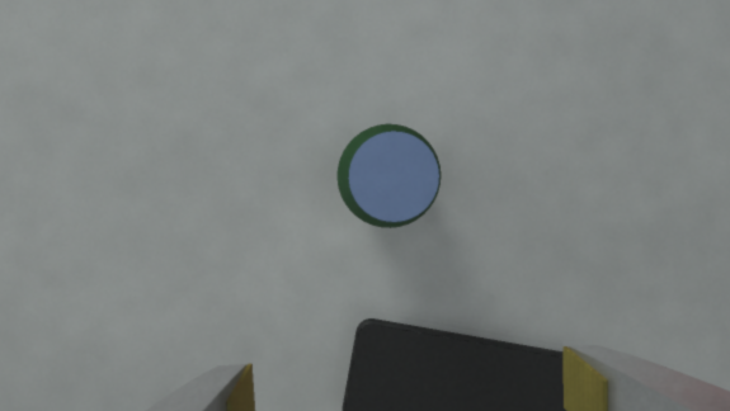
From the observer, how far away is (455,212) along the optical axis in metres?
0.286

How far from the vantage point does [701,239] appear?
285mm

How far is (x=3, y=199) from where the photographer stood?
0.289m

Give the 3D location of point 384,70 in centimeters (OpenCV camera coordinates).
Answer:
(1.2, -8.3, 28.1)

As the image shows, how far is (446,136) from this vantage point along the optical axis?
0.283m

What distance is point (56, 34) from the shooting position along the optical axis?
0.925 feet

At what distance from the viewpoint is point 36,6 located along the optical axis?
28.1 centimetres

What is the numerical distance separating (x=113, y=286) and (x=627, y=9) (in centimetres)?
36.2

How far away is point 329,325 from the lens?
0.959 feet

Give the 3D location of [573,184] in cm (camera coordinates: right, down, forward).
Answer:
(13.0, -1.3, 28.4)

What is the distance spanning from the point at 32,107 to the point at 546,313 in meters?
0.347

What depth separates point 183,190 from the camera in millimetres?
288

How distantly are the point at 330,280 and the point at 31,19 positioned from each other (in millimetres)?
244

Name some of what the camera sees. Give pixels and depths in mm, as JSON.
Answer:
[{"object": "bottle", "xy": [389, 175], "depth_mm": 152}, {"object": "phone", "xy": [452, 386], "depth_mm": 285}]

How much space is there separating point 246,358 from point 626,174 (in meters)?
0.267
